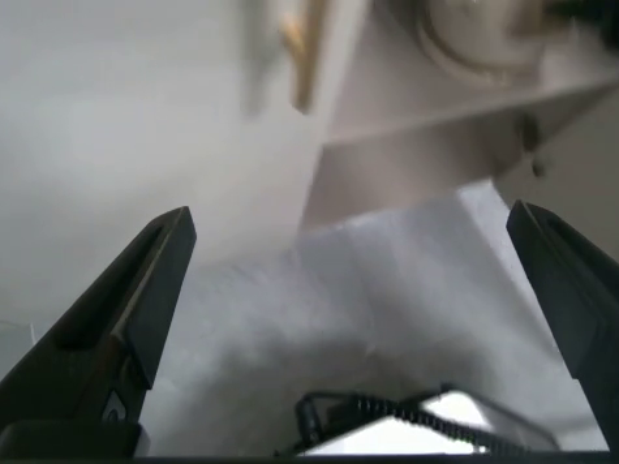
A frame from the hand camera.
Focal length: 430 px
the surface at 467,239 camera depth (cm): 82.0
range to the surface at 435,43 (cm): 42.9
extra camera distance the surface at 587,224 compared to the surface at 224,155 (cm): 28.6
